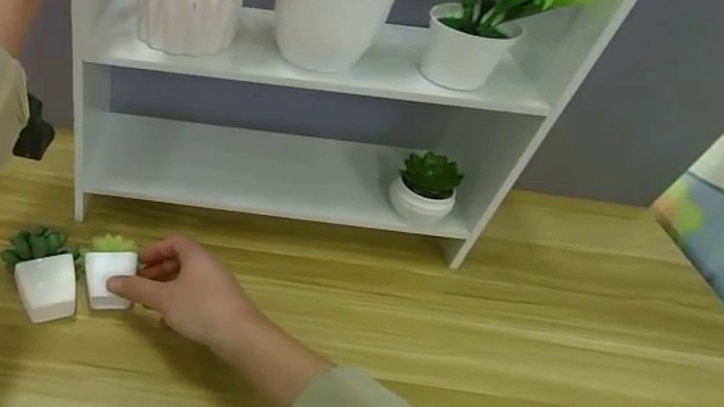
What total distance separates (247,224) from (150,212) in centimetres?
10.8

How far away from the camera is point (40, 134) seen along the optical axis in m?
0.372

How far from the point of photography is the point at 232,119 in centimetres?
67.5

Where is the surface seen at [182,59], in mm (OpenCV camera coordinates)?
(-147, -135, 486)

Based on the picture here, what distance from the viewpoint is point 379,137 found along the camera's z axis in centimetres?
71.7

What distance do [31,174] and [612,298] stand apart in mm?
644

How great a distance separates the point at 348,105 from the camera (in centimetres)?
66.6

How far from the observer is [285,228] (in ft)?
2.203

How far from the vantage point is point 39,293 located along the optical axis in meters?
0.476

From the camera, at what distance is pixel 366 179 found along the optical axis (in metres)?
0.705

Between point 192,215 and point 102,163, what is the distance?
0.120 meters

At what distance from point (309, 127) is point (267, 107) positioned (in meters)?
0.059

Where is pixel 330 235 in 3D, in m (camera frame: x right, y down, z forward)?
(-0.034, 0.039, 0.685)

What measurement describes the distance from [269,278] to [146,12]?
31.0 cm

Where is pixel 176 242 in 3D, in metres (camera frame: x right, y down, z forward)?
(-0.163, 0.042, 0.531)

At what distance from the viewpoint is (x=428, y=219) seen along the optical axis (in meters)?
0.651

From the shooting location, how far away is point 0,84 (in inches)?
12.09

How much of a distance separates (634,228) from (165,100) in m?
0.594
